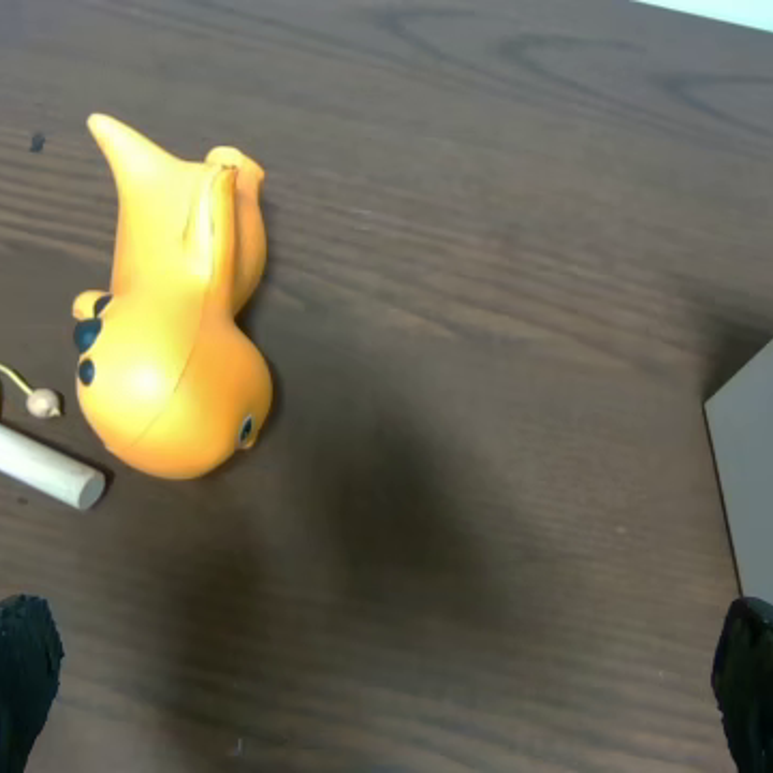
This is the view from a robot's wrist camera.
Would a gripper starting at the right edge of the image have less or more risk of hitting the orange duck-shaped toy than one at the left edge?
(a) less (b) more
Answer: a
Would a small pan to the left move the orange duck-shaped toy closer to the edge of the picture?
(a) yes (b) no
Answer: b
